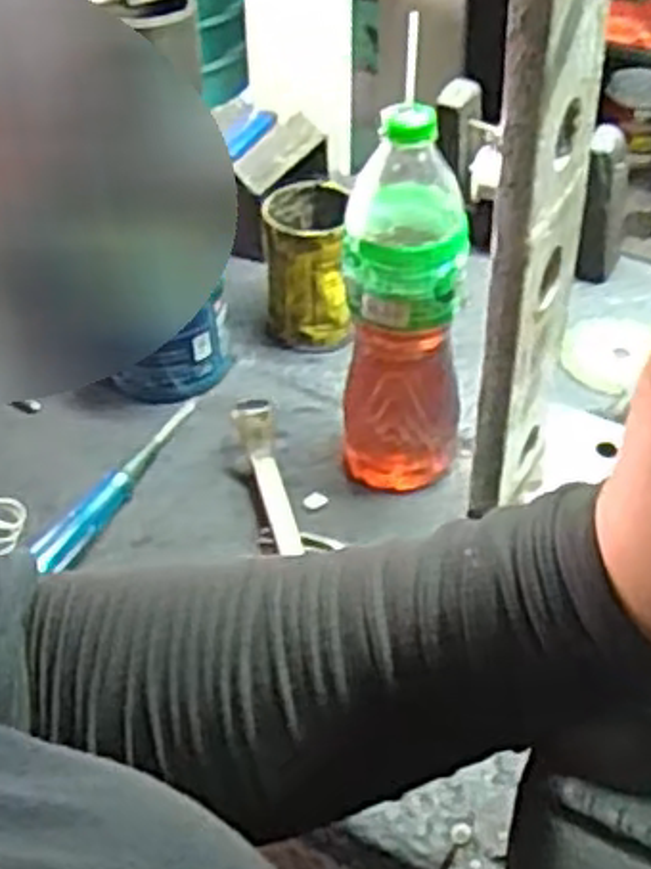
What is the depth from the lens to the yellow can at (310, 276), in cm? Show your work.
Opposite edges: (306, 179), (308, 350)
True size across the view ~ 13.5 cm
Size in the image = sqrt((308 - 306)**2 + (350 - 179)**2) = 171 px
Focal length ~ 1110 px
Distance = focal length * true size / size in the image = 1110 * 13.5 / 171 = 87.6 cm
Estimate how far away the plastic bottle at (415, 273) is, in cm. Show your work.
Opposite edges: (405, 101), (405, 494)
True size across the view ~ 25.1 cm
Size in the image = 494 - 101 = 393 px
Distance = focal length * true size / size in the image = 1110 * 25.1 / 393 = 70.9 cm
